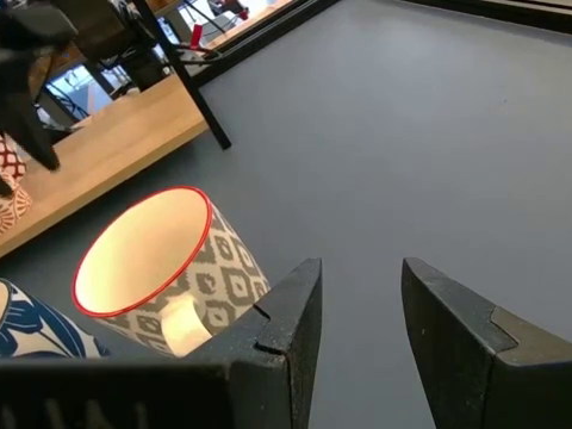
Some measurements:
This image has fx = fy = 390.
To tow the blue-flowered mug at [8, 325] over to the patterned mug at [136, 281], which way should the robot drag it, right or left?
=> Right
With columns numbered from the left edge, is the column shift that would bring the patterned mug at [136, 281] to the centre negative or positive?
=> Positive
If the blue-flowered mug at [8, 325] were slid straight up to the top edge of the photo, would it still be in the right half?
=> No
